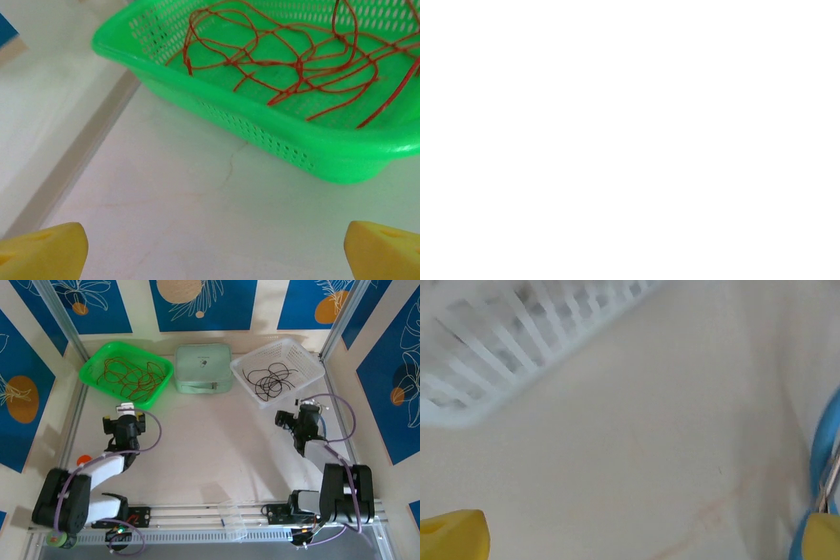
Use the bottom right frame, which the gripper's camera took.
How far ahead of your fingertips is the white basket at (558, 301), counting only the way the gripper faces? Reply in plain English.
Along the tool axis, the white basket at (558, 301) sits beyond the tool tip by 0.082m.

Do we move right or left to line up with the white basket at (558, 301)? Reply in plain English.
The lateral correction needed for the white basket at (558, 301) is to the left.

